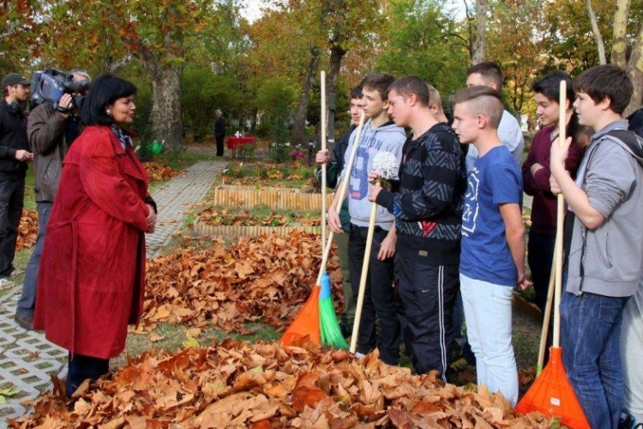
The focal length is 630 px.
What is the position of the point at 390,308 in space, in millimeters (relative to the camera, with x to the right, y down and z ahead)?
(479, 651, 4367)

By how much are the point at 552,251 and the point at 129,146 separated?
9.28 feet

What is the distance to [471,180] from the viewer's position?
3479mm

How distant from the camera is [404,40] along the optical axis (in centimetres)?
3500

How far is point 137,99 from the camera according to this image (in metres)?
27.0

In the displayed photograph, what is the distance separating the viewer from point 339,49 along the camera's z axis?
20.0 m

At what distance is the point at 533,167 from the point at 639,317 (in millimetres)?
1228

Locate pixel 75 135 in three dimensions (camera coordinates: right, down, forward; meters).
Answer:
(-2.07, -0.66, 5.31)

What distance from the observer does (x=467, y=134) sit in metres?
3.43

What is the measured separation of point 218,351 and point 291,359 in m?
0.43

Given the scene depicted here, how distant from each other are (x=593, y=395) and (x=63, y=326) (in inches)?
111

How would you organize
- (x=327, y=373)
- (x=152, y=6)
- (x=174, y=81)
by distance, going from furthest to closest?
(x=174, y=81) → (x=152, y=6) → (x=327, y=373)

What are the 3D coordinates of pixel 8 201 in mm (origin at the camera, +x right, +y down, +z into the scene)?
(-3255, -138, 6543)

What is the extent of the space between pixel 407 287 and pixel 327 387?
1.04 m

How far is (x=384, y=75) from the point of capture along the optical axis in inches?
180

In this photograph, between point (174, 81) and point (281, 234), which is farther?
point (174, 81)

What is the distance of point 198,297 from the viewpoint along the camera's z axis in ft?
19.4

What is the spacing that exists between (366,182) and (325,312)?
96 centimetres

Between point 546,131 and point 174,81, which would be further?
point 174,81

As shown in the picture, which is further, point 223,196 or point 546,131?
point 223,196

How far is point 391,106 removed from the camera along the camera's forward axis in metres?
3.89

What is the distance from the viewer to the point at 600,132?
3.03 m

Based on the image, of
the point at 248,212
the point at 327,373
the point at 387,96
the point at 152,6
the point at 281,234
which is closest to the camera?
the point at 327,373
